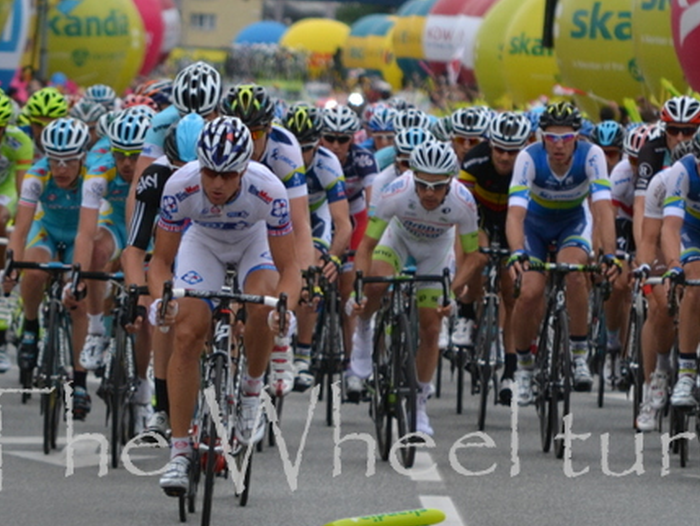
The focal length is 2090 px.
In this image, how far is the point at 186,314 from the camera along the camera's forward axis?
31.0 ft

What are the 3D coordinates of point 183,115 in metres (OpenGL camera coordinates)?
(-0.91, 0.81, -11.48)

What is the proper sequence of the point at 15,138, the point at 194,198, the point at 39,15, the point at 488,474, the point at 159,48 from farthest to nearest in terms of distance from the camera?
the point at 159,48
the point at 39,15
the point at 15,138
the point at 488,474
the point at 194,198

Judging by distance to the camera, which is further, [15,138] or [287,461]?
[15,138]

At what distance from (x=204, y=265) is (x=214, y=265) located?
0.08 m

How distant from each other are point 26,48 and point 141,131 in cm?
2853

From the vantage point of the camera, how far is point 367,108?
20.6m

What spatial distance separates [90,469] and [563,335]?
3.06 m

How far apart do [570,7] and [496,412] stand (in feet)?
62.4

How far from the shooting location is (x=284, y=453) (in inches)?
448

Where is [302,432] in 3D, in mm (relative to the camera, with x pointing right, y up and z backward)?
(-303, -1082, -13363)

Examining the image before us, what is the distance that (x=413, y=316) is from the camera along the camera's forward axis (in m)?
12.1

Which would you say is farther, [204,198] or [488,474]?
[488,474]

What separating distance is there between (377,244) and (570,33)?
20691mm

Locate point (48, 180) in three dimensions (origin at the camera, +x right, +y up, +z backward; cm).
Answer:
(-185, 50, -1278)

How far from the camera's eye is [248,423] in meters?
9.90

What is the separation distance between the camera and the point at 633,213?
1551 centimetres

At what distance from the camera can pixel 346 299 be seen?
14806 mm

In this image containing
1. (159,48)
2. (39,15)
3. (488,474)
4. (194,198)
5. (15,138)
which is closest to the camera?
(194,198)

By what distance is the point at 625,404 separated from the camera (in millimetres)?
15348

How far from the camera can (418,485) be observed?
1093cm

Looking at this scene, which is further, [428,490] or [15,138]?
[15,138]

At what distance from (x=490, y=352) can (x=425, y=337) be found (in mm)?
942
